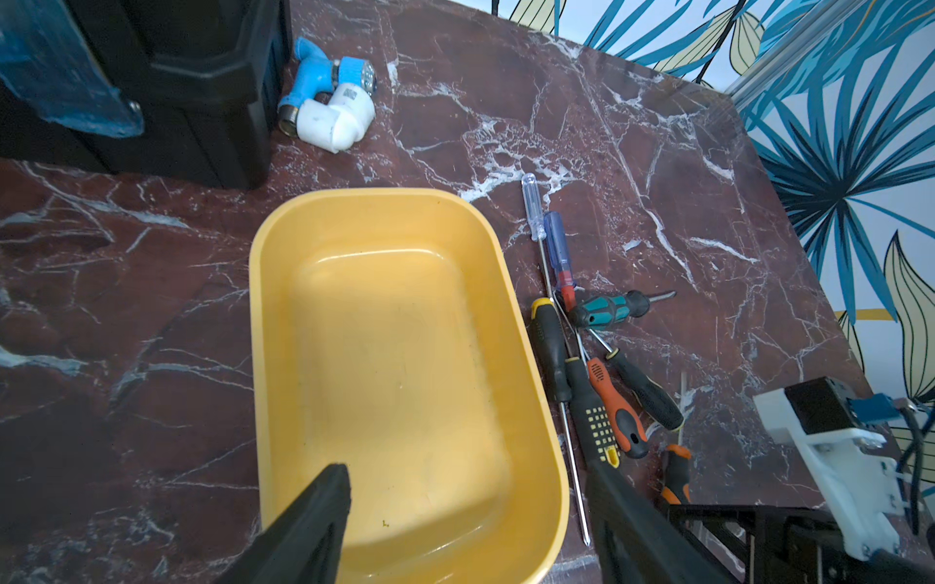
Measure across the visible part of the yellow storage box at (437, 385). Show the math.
Physical size ≈ 16.5 cm
Endpoints: (254, 395), (540, 381)
Size in pixels = √((540 - 254)² + (395 - 381)²) = 286 px
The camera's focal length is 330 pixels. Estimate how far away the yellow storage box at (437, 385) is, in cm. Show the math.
Distance = focal length × physical size / size in pixels = 330 × 16.5 / 286 = 19.0 cm
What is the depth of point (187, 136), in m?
0.207
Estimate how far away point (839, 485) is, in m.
0.188
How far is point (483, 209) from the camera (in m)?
0.344
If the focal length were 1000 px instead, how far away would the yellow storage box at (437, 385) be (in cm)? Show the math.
Distance = focal length × physical size / size in pixels = 1000 × 16.5 / 286 = 57.7 cm
